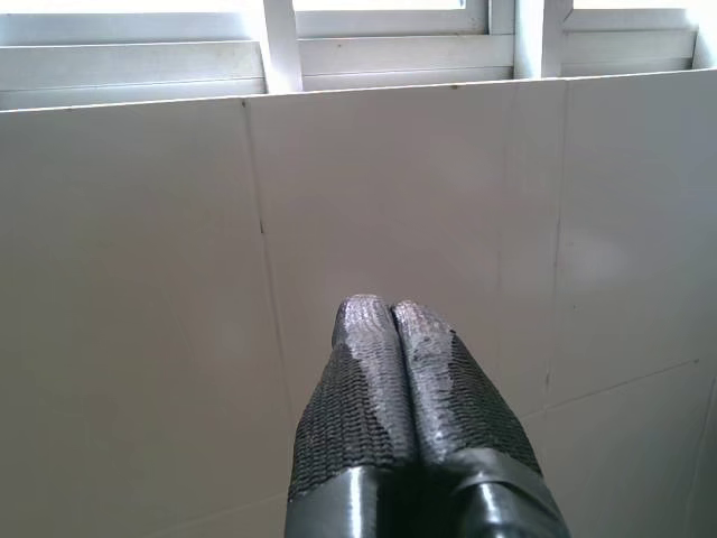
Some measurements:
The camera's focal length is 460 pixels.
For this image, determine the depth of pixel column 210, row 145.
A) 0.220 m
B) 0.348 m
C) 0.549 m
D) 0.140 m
A) 0.220 m
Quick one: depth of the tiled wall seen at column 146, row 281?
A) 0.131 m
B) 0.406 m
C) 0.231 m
C) 0.231 m
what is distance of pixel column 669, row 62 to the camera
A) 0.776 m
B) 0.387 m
B) 0.387 m
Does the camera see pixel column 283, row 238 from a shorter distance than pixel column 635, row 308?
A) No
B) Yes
B) Yes
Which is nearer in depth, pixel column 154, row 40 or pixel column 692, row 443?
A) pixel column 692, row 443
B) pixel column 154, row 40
B) pixel column 154, row 40
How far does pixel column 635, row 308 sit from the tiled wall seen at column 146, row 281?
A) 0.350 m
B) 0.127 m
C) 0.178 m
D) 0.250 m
A) 0.350 m
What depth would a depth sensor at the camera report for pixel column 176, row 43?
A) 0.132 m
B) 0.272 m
B) 0.272 m
